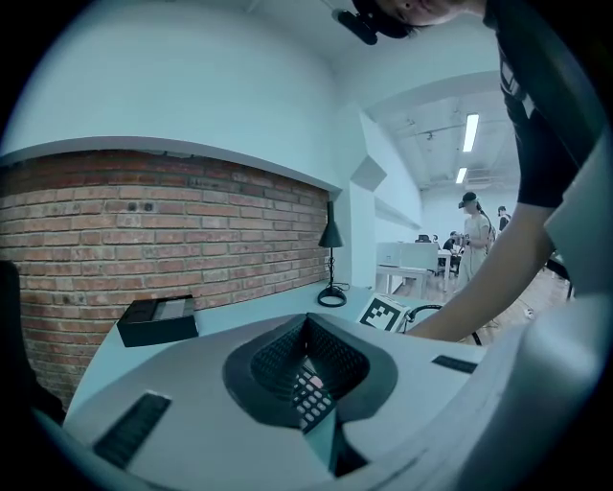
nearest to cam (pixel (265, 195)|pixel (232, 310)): Pixel (232, 310)
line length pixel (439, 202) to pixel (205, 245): 19.5ft
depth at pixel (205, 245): 1.8ft
